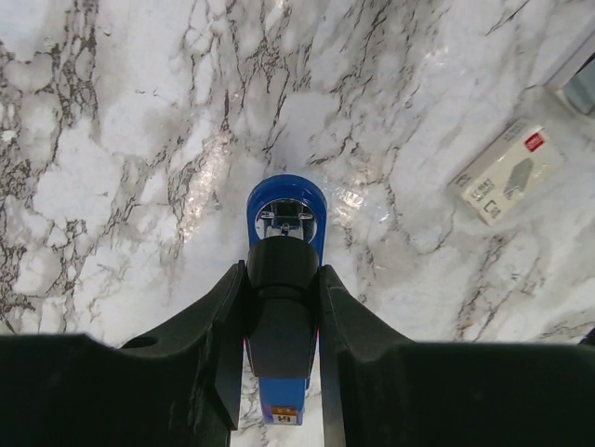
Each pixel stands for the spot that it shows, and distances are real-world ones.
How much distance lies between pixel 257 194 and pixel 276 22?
89 mm

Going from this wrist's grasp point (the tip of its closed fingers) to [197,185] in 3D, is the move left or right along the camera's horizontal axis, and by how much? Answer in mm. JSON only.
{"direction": "left", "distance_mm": 52}

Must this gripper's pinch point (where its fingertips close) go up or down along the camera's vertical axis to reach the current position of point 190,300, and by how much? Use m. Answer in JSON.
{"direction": "down", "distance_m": 0.028}

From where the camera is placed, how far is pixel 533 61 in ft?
0.634

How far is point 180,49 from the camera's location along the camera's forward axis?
0.596 ft

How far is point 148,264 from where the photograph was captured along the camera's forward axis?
0.741 ft

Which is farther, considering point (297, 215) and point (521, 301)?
point (521, 301)

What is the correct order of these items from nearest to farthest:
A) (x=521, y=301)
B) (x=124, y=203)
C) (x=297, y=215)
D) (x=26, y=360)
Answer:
(x=26, y=360), (x=297, y=215), (x=124, y=203), (x=521, y=301)

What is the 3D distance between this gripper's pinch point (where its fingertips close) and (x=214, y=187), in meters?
0.085

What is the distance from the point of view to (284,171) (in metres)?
0.209

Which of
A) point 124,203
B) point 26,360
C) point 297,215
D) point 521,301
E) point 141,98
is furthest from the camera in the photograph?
point 521,301

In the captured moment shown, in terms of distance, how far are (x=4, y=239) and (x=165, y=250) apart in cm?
9.4

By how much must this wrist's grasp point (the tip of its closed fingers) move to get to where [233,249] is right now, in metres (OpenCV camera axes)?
(-0.034, -0.006, 0.076)

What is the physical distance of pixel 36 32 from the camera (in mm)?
175

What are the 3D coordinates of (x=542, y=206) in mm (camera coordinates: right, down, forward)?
(152, -14, 226)

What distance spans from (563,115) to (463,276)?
0.111 metres

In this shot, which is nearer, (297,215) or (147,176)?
(297,215)

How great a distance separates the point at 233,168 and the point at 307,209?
0.066 m

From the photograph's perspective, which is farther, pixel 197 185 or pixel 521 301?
pixel 521 301

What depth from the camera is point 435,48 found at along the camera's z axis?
188mm

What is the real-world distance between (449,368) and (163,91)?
19.6cm

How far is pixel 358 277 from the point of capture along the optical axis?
238 mm

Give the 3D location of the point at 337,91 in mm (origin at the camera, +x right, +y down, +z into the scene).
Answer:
(20, -73, 194)

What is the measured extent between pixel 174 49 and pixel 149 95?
0.027 meters

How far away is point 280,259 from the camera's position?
125 mm

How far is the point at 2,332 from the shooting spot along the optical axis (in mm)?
239

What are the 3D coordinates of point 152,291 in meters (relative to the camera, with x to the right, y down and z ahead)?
(-0.095, 0.041, 0.234)
